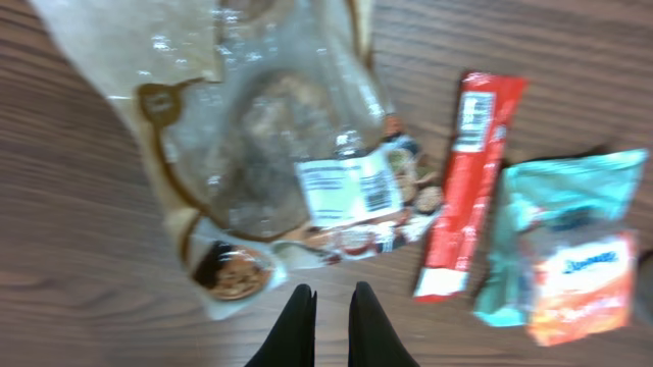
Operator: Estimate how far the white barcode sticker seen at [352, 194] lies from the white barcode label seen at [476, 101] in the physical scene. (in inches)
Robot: Somewhere around 3.3 in.
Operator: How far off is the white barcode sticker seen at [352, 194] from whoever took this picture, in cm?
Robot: It's 16.9 cm away.
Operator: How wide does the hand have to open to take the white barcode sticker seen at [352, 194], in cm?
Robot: I'd estimate 4.7 cm.
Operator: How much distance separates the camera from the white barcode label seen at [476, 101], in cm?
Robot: Estimated at 17.8 cm.
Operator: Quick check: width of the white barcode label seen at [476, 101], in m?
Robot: I'd put it at 0.018 m.
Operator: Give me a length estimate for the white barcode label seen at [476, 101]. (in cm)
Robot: Estimated 3.2 cm.
